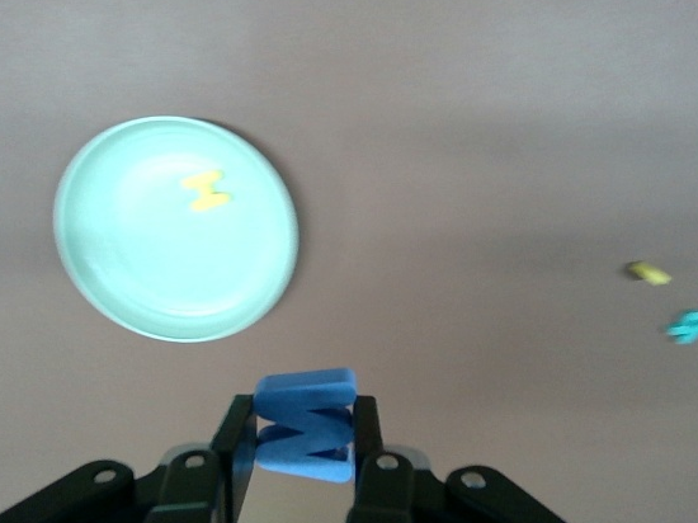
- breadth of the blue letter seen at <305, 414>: 1.0 in.
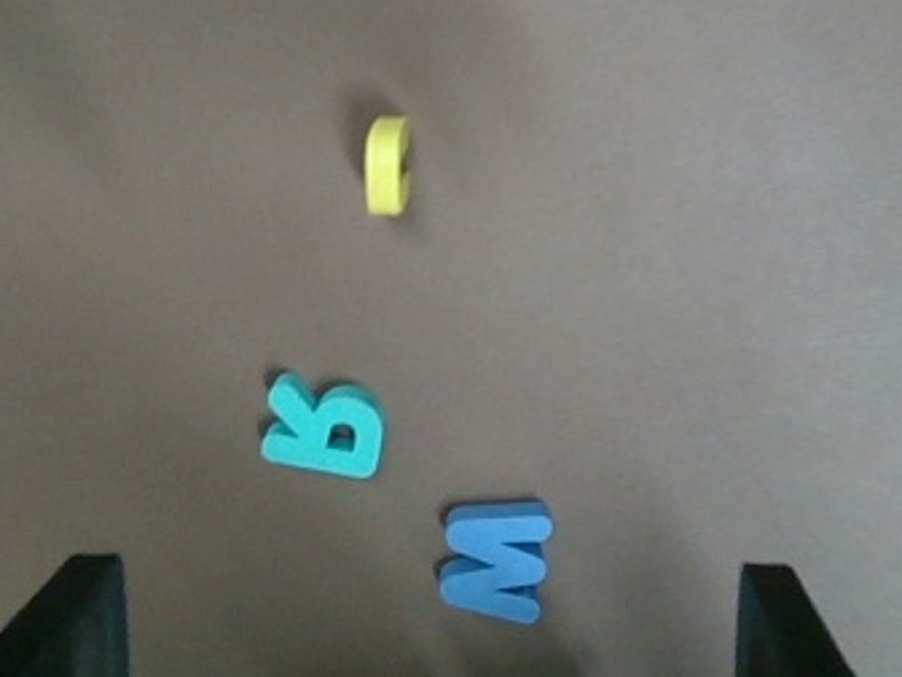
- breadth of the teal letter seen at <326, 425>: 1.3 in.
